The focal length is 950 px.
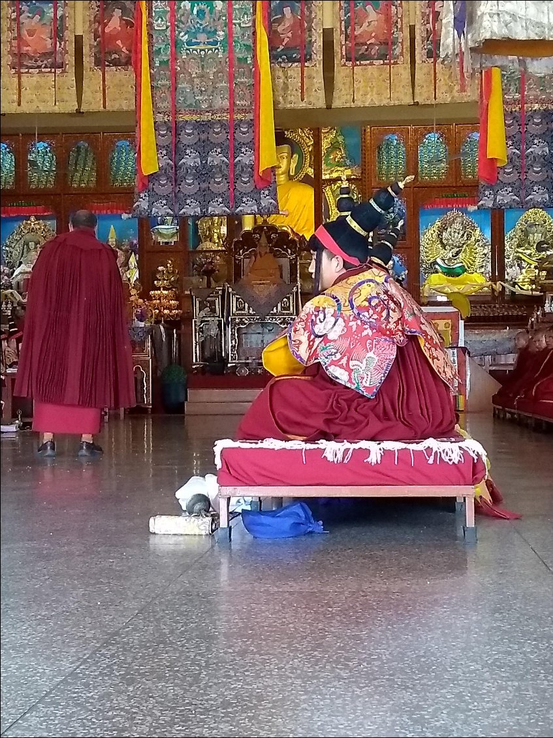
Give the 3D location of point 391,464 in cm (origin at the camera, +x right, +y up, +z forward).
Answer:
(35, -29, 288)

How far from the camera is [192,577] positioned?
7.93 ft

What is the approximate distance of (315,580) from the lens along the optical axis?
238 centimetres

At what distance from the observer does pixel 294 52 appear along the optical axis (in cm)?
783

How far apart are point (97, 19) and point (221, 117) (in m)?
1.56

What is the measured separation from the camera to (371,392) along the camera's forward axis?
123 inches

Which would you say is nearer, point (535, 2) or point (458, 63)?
point (535, 2)

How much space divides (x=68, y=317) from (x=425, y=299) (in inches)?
243

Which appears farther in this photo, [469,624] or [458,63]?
[458,63]

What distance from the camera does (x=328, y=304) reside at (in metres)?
3.21

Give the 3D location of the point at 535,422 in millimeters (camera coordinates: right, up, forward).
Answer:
(1973, -406, 7273)

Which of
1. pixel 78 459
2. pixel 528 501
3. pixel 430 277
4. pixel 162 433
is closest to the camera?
pixel 528 501

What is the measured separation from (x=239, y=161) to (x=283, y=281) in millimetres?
3808

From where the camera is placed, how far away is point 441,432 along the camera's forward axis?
127 inches

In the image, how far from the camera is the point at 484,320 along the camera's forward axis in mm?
11039

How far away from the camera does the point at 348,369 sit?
10.3ft

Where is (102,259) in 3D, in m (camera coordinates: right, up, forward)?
(-0.97, 0.61, 5.31)

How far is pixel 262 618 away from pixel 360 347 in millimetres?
1314

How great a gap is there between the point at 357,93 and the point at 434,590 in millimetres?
6320

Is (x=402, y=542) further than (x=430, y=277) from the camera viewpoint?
No

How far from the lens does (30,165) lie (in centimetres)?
1159

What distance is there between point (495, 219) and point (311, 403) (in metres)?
8.90

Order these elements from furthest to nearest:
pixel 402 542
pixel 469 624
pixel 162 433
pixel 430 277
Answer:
pixel 430 277
pixel 162 433
pixel 402 542
pixel 469 624
